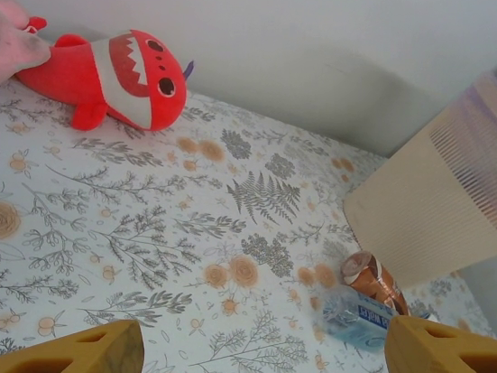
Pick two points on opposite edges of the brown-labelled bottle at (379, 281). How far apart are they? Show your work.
Physical span ≈ 9.5 cm
Edges: (345, 261), (402, 295)
Span in the image = √((402 - 345)² + (295 - 261)²) = 66 px
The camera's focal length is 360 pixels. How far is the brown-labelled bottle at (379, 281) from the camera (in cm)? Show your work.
Depth = focal length · physical span / span in the image = 360 · 9.5 / 66 = 51.8 cm
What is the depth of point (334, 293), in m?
0.466
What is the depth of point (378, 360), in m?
0.492
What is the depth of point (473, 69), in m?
0.824
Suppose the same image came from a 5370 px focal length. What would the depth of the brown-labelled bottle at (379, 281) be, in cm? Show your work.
Depth = focal length · physical span / span in the image = 5370 · 9.5 / 66 = 773.0 cm
